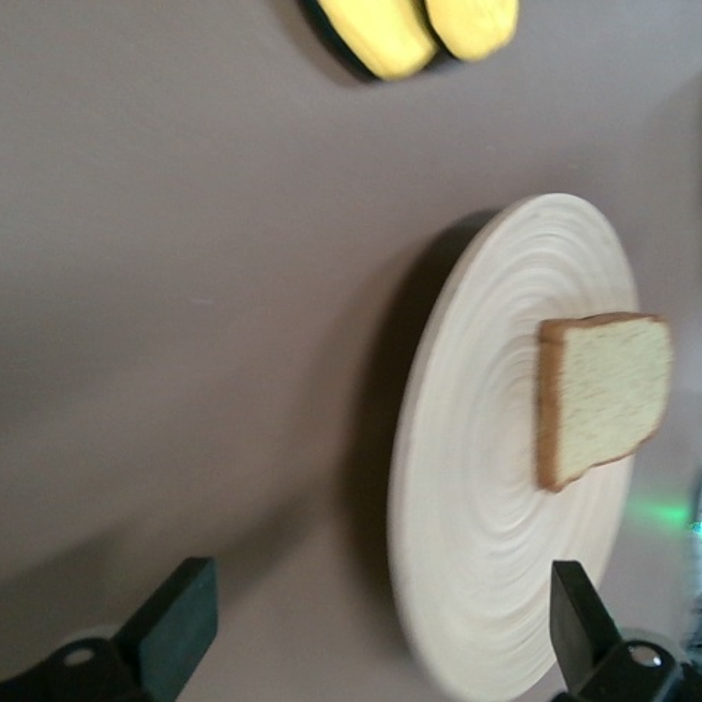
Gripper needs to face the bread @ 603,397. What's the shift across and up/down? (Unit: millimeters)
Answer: right 136; up 15
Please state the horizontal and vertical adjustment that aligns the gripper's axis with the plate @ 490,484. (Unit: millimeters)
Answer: right 51; down 27
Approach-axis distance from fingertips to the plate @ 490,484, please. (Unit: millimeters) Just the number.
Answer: 165
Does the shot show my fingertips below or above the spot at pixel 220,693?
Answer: above
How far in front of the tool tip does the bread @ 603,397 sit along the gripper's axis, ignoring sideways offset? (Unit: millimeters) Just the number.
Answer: 229
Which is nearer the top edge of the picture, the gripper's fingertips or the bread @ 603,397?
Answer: the bread @ 603,397
